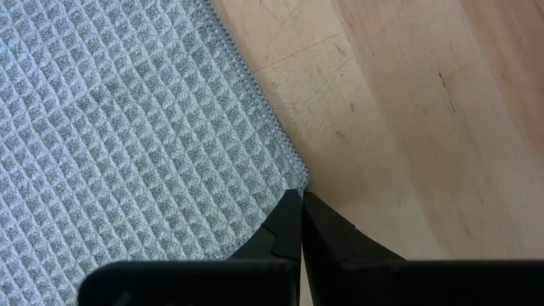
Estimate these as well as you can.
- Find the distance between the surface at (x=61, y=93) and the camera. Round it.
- 0.11m
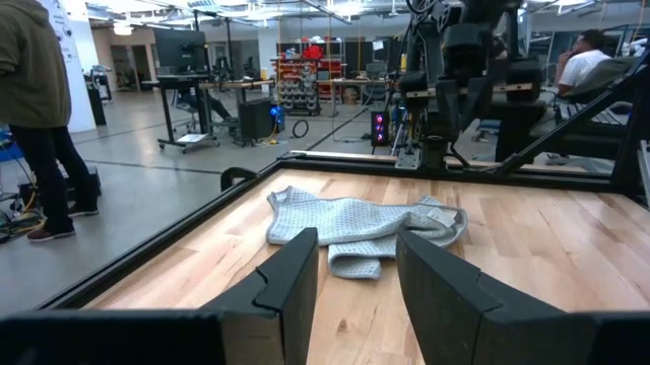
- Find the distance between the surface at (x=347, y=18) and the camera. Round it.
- 4.40m
